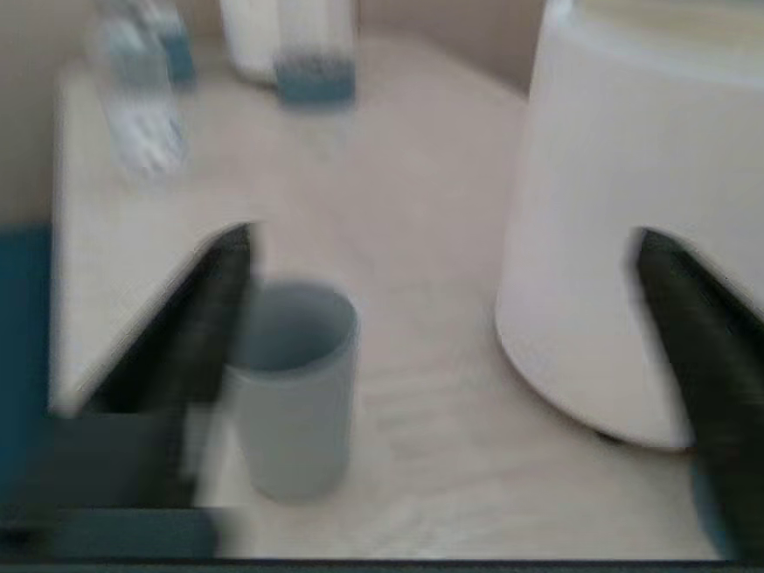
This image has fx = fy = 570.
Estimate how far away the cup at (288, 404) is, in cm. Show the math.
Physical span ≈ 12.4 cm
Endpoints: (282, 499), (298, 280)
Apparent span = √((298 - 282)² + (499 - 280)²) = 220 px
Distance = focal length · physical span / apparent span = 570 · 12.4 / 220 = 32.1 cm
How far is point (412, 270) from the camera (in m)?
0.508
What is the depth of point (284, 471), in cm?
30.5
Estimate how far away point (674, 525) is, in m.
0.314
